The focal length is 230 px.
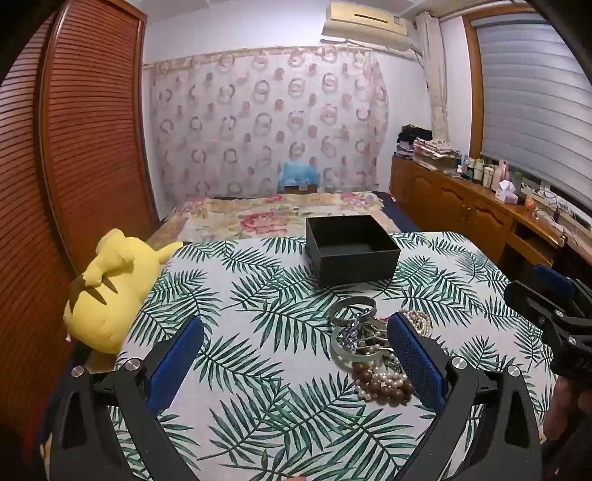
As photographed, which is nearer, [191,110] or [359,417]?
[359,417]

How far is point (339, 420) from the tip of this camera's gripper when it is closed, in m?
0.144

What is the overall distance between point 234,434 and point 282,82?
2.288 metres

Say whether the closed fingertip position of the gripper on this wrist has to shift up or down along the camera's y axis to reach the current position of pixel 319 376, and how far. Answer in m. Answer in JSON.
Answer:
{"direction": "down", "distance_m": 0.100}

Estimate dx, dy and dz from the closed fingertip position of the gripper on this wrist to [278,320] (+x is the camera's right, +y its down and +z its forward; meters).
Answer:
(-0.022, 0.055, 0.159)

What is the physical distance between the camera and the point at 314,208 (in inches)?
53.93

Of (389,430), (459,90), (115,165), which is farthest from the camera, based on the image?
(459,90)

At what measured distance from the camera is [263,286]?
13.61 inches

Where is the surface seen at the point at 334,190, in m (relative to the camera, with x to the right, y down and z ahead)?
(0.390, -0.619, 2.215)

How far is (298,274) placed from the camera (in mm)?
370

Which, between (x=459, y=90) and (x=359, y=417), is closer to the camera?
(x=359, y=417)

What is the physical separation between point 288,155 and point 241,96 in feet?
2.458

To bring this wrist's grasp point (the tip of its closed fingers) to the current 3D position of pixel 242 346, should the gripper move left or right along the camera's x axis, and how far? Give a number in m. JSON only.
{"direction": "left", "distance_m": 0.064}

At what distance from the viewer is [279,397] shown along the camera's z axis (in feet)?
0.655

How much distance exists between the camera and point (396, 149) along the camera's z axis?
2.070m

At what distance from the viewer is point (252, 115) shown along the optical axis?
1.796 m

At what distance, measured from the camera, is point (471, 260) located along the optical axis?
383mm

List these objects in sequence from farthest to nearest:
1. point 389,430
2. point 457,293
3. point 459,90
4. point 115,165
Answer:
point 459,90 > point 115,165 > point 457,293 > point 389,430

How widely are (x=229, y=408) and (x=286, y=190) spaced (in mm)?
1974

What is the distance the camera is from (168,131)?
1.734m

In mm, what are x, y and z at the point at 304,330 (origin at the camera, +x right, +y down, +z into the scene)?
(11, 99, 276)

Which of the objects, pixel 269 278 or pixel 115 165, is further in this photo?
pixel 115 165

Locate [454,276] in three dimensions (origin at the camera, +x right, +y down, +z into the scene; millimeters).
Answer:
(292, 46, 345)

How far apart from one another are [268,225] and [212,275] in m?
0.848

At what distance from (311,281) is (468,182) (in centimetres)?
166.1

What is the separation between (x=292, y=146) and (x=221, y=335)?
2064mm

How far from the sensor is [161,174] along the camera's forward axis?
76.45 inches
